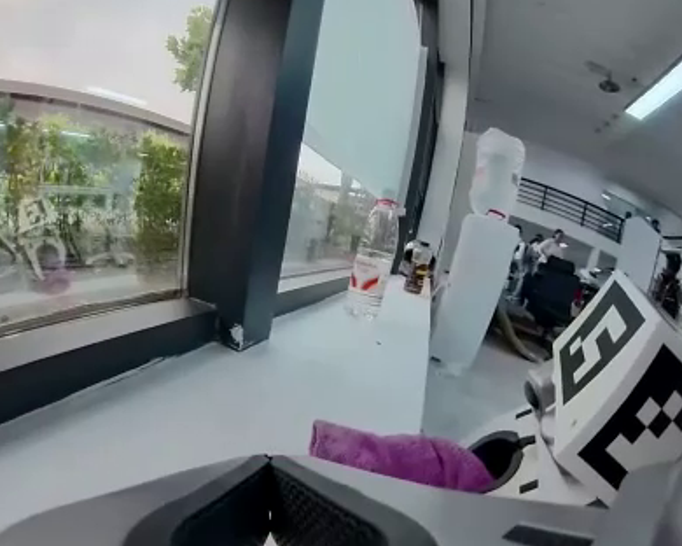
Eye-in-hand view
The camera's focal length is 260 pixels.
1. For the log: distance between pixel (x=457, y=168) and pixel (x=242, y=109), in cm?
284 cm.
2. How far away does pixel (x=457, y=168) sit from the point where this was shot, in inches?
106 in.
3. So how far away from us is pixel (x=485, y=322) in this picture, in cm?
149 cm.
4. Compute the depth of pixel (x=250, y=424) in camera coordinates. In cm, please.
21 cm.
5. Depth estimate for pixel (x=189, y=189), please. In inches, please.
13 in.
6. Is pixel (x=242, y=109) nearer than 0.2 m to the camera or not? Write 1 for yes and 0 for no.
0
